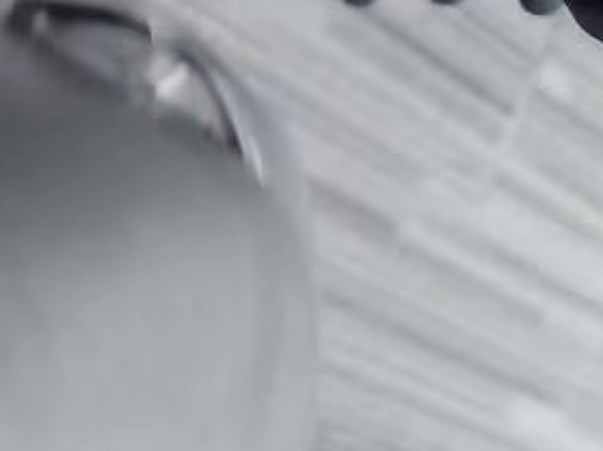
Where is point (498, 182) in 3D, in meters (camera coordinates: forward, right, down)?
(0.711, 0.224, -0.048)

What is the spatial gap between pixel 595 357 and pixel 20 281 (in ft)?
2.465

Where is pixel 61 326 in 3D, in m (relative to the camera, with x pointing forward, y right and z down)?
(0.179, -0.058, 0.024)

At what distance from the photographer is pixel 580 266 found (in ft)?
2.464

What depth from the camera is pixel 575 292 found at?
0.754m

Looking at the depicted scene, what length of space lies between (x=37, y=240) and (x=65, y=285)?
14mm

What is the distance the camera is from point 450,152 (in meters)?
0.691

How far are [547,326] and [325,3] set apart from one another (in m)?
0.454

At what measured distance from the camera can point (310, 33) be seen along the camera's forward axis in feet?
2.071

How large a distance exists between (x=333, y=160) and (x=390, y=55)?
0.422 feet

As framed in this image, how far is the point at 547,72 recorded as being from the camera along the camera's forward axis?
71.2 centimetres

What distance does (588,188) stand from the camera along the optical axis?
0.742 meters

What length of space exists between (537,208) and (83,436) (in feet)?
2.107

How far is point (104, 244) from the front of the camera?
199 mm

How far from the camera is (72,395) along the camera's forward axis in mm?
177

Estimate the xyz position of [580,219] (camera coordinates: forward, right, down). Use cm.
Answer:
(74.3, 33.7, -0.5)

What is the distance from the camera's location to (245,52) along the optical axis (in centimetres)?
61.2
